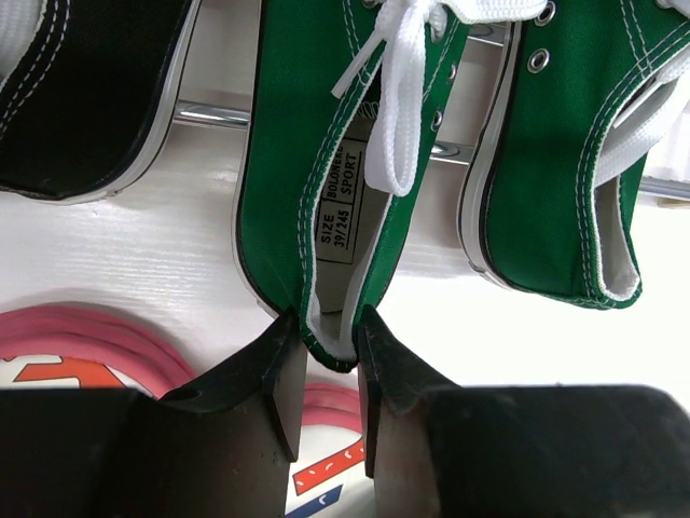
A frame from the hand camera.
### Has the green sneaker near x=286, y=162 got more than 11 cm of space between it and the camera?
yes

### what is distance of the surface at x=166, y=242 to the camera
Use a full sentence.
The scene depth at the surface at x=166, y=242 is 20.2 cm.

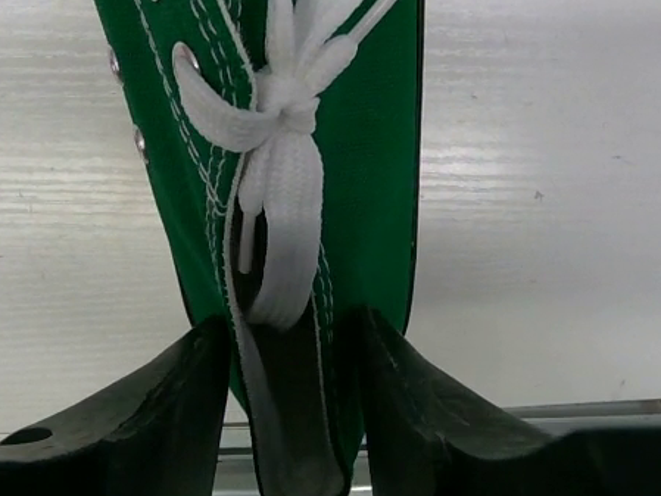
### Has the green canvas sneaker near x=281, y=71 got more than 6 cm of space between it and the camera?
yes

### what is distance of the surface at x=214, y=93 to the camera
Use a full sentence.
The scene depth at the surface at x=214, y=93 is 11.0 cm.

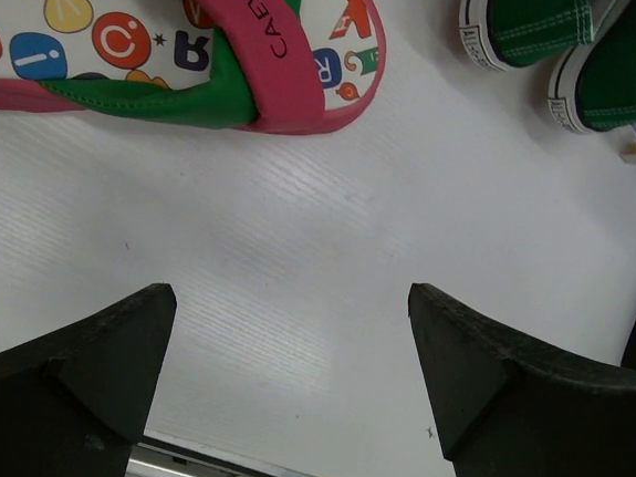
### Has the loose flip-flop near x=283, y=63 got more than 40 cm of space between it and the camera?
no

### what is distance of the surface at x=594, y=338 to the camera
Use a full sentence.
The scene depth at the surface at x=594, y=338 is 46.9 cm.

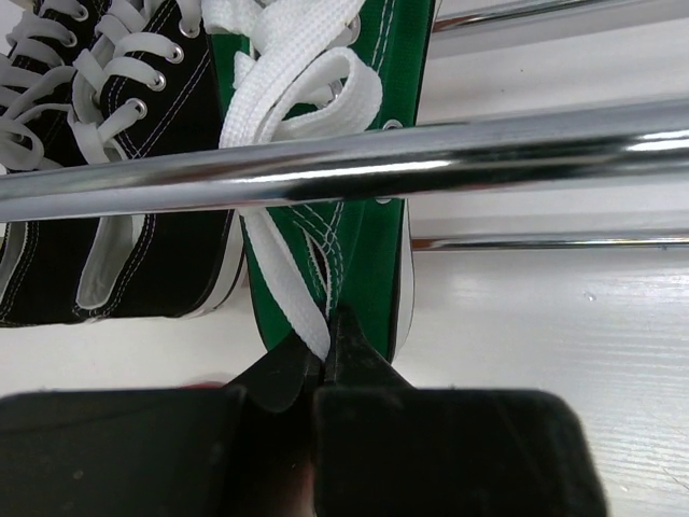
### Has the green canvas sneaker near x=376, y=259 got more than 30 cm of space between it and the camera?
no

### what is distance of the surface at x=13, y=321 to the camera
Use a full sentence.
The scene depth at the surface at x=13, y=321 is 21.6 cm.

